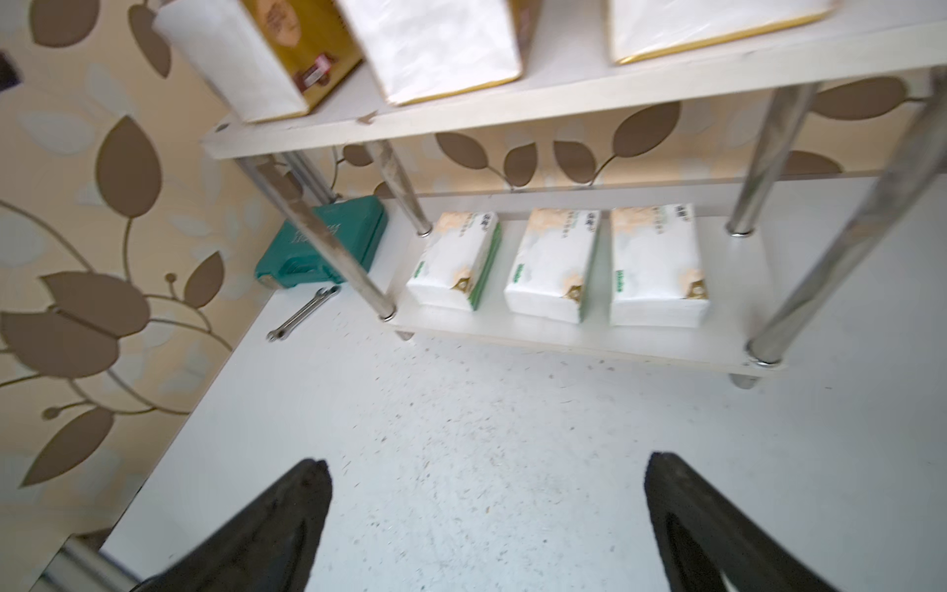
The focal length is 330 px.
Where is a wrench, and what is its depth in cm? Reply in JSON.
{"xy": [323, 294], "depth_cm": 65.9}
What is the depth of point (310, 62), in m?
0.23
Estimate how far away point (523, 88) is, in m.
0.17
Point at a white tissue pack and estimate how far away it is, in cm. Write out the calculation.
Location: (547, 282)
Endpoints: (540, 316), (560, 209)
Size in pixels = √((560 - 540)² + (316 - 209)²) = 109 px
Real size ≈ 13.5 cm
Distance from the camera = focal length · real size / size in pixels = 330 · 13.5 / 109 = 40.9 cm
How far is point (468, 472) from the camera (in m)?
0.41
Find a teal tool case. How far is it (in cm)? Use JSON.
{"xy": [291, 264], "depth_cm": 67.3}
